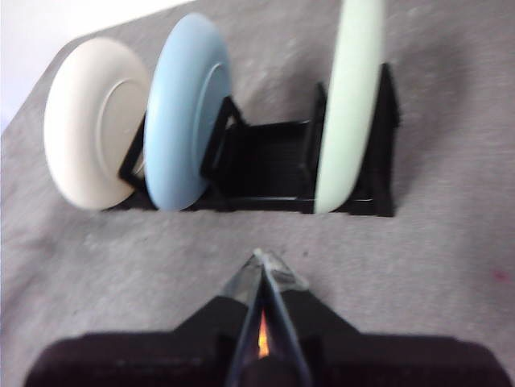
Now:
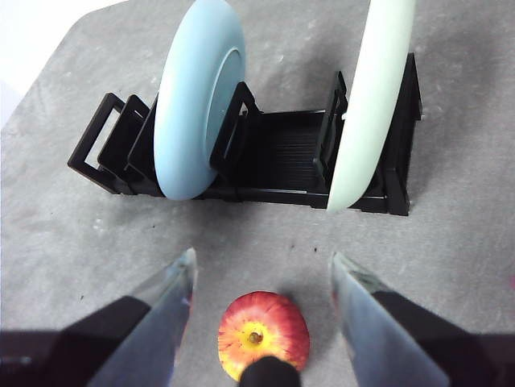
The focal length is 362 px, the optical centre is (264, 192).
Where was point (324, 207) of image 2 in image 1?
[312, 212]
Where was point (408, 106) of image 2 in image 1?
[385, 114]
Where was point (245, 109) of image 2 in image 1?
[232, 122]
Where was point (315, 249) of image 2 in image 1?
[305, 253]
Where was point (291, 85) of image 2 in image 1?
[276, 99]
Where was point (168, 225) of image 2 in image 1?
[160, 237]
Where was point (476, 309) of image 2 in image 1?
[461, 301]
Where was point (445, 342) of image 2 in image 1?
on the gripper
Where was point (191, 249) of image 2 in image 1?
[183, 260]
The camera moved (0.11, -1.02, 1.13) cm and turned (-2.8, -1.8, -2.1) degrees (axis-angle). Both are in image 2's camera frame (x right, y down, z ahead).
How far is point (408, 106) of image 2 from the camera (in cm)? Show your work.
Match in image 1: (385, 114)
Lens distortion: small
With the camera's turn undone = (385, 114) rotated by (2.8, 1.8, 2.1) degrees = (402, 99)
Disparity in y = 99 − 106 = -7 px, too small to triangulate
Depth by eye ≈ 30.8 cm
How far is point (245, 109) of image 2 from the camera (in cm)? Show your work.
Match in image 1: (232, 122)
Lens distortion: small
With the camera's turn undone = (232, 122) rotated by (2.8, 1.8, 2.1) degrees = (246, 103)
Disparity in y = 103 − 109 = -6 px, too small to triangulate
Depth by eye ≈ 46.4 cm
